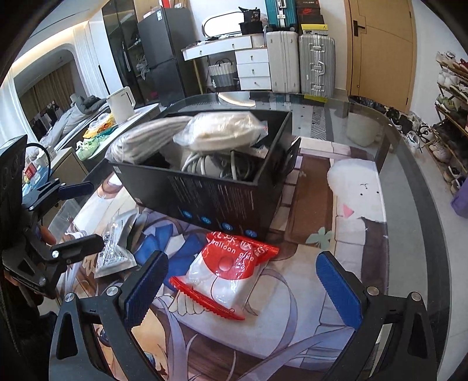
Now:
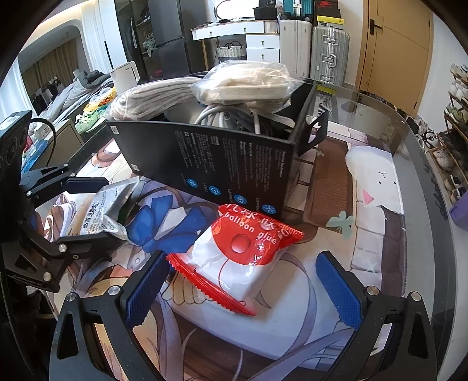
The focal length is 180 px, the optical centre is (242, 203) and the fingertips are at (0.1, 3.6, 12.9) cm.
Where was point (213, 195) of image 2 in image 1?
[205, 223]
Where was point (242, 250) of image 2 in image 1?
[227, 269]
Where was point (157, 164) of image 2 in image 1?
[156, 198]
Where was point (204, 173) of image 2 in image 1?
[195, 207]
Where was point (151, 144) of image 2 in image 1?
[149, 183]
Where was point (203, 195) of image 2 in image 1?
[198, 224]
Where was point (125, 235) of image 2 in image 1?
[133, 261]
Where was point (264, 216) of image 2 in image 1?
[244, 239]
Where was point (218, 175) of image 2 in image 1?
[206, 208]
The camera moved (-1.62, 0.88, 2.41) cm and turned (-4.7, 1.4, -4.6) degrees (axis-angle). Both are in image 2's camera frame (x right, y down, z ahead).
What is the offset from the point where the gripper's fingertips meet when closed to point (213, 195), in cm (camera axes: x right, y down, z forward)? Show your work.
In image 1: (205, 223)
Lens distortion: small
With the camera's turn undone = (205, 223) rotated by (4.7, -1.4, 4.6) degrees = (200, 205)
Disparity in x = 200 - 213 = -13 px
Pixels from centre = 200 - 242 = -42 px
Depth = (focal length * move right - pixels from centre * move ahead) / disparity = (180 * (-1.62) - (-42) * 2.41) / (-13) = (-291.6 - (-101.22)) / (-13) = -190.38 / (-13) = 14.6 cm
Right of the camera = (x - centre x) * depth / focal length = (213 - 242) * 14.6 / 180 = -2.4 cm
Down from the camera = (y - centre y) * depth / focal length = (195 - 203) * 14.6 / 180 = -0.6 cm
From the fingertips = (right, down, depth) - fingertips = (-2.4, -0.6, 14.6) - (0.1, 3.6, 12.9) = (-2.5, -4.2, 1.7) cm
Between the fingers? no
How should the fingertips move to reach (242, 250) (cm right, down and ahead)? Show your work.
In image 1: (227, 269)
Lens distortion: small
With the camera's turn undone = (227, 269) rotated by (4.7, -1.4, 4.6) degrees = (218, 251)
Disparity in x = 218 - 242 = -24 px
Pixels from centre = 218 - 242 = -24 px
Depth = (focal length * move right - pixels from centre * move ahead) / disparity = (180 * (-1.62) - (-24) * 2.41) / (-24) = (-291.6 - (-57.84)) / (-24) = -233.76 / (-24) = 9.7 cm
Right of the camera = (x - centre x) * depth / focal length = (242 - 242) * 9.7 / 180 = 0.0 cm
Down from the camera = (y - centre y) * depth / focal length = (250 - 203) * 9.7 / 180 = 2.5 cm
From the fingertips = (right, down, depth) - fingertips = (0.0, 2.5, 9.7) - (0.1, 3.6, 12.9) = (-0.1, -1.1, -3.2) cm
Between the fingers? maybe
